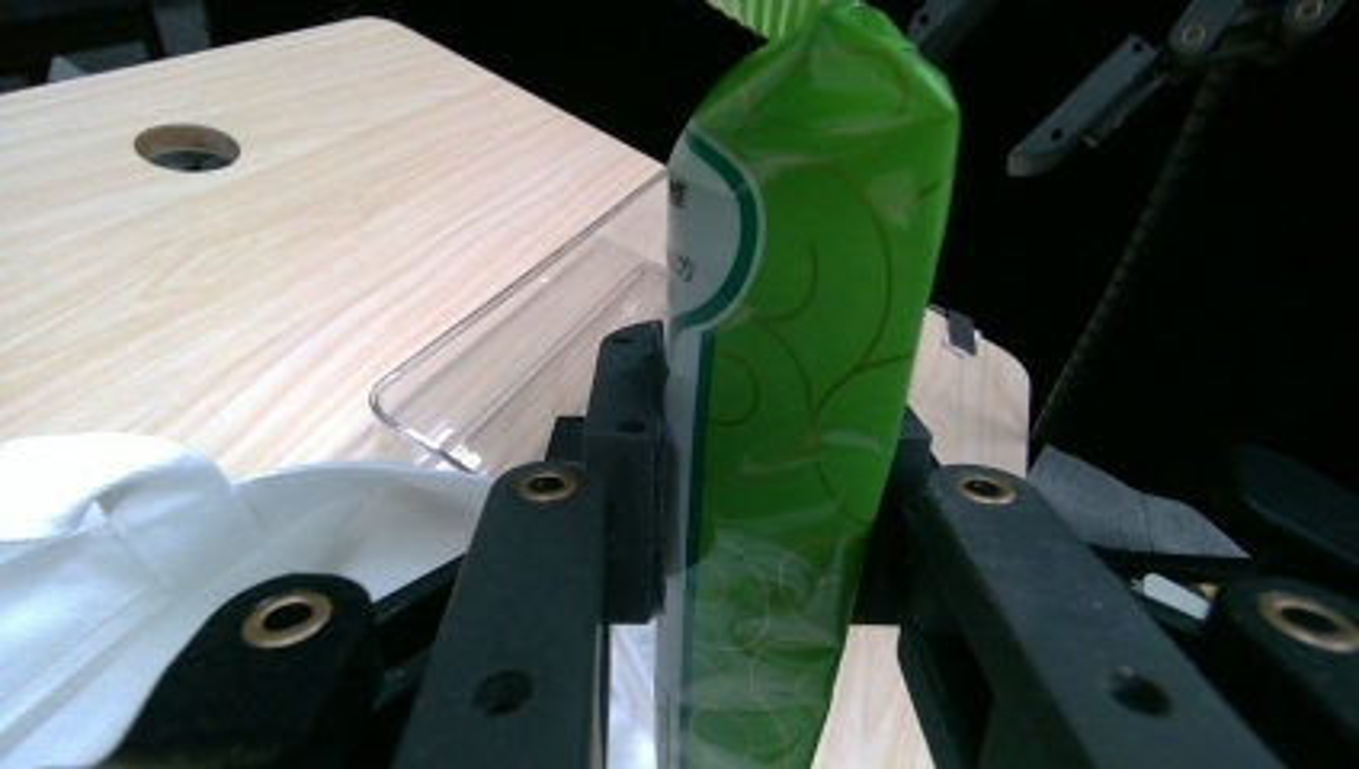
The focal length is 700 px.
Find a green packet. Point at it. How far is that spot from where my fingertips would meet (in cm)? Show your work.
Where the fingertips would meet: pixel (741, 397), depth ≈ 11.2 cm
Green packet: pixel (818, 142), depth ≈ 5.9 cm
Forward = object depth - fingertip depth = 5.9 - 11.2 = -5.3 cm
Right of the fingertips ≈ 0.2 cm
Down from the fingertips ≈ -2.3 cm
Total distance = sqrt(forward^2 + right^2 + down^2) = sqrt((-5.3)^2 + 0.2^2 + (-2.3)^2) = 5.8 cm
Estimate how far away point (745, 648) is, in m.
0.087
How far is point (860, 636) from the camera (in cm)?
31.1
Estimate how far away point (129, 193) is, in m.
0.351
